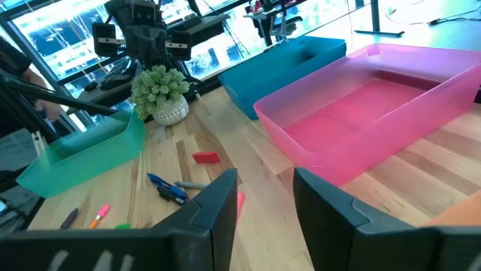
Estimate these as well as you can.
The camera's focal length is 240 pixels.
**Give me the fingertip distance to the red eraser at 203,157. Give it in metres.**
0.327 metres

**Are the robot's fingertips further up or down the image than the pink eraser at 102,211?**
up

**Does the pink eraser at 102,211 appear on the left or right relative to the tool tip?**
left

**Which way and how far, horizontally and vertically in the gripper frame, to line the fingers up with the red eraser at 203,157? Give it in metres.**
0.084 metres left; 0.129 metres down

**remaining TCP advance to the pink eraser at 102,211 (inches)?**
9.5 inches

